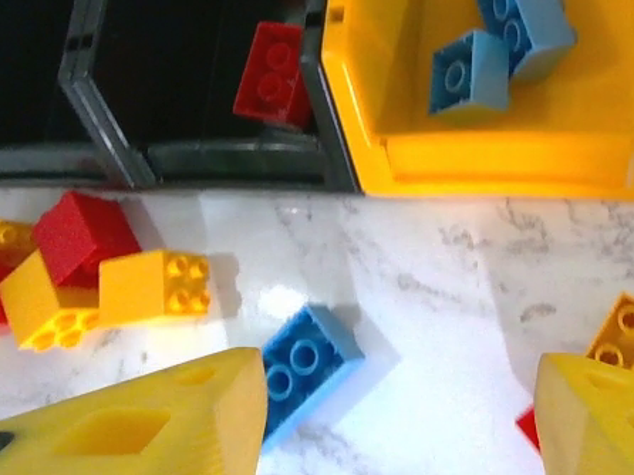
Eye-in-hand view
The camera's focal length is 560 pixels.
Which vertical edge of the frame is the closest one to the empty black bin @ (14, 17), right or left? left
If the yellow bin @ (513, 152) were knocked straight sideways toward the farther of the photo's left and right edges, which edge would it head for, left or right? left
